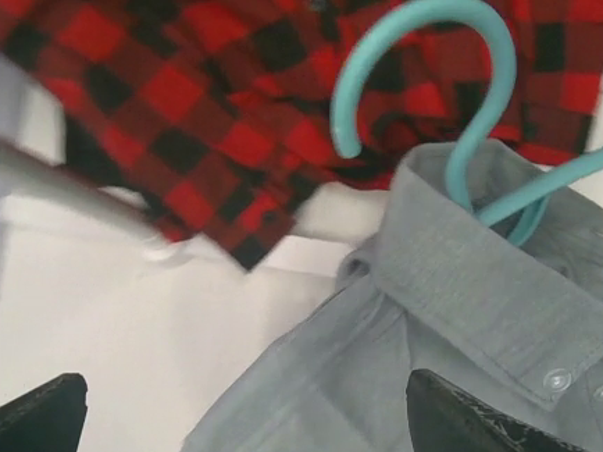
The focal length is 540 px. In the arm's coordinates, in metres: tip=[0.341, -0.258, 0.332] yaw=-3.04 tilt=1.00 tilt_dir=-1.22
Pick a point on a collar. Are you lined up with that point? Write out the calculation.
Collar: pixel (491, 289)
Spot straight below the gripper: (327, 375)
Offset right in the picture ≈ 0.066 m
Offset up in the picture ≈ 0.033 m
Picture right, in the arm's axes = (cos(yaw), sin(yaw)) = (cos(-3.04), sin(-3.04)) = (-0.995, -0.101)
Picture up, in the arm's axes = (-sin(yaw), cos(yaw)) = (0.101, -0.995)
Move = offset right × picture right + offset up × picture up = 0.066 × (-0.995, -0.101) + 0.033 × (0.101, -0.995) = (-0.062, -0.040) m
New position = tip + move = (0.341, -0.258) + (-0.062, -0.040) = (0.279, -0.298) m
Distance to move = √((-0.062)² + (-0.040)²) = 0.074 m
Lined up (within 0.02 m)? 0.074 ≥ 0.02, so no
